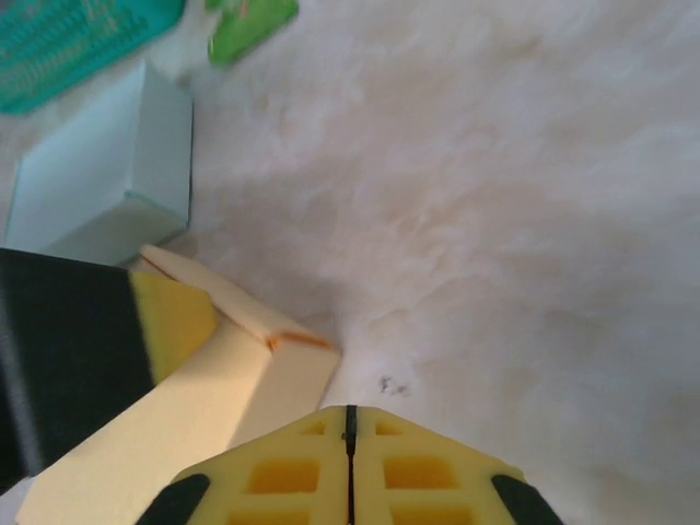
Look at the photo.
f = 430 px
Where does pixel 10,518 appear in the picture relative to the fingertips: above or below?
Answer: Below
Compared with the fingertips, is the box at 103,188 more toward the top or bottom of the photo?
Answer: Top
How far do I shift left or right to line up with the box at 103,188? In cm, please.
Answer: Left: 14.4 cm
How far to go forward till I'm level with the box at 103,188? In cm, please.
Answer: Roughly 17.7 cm
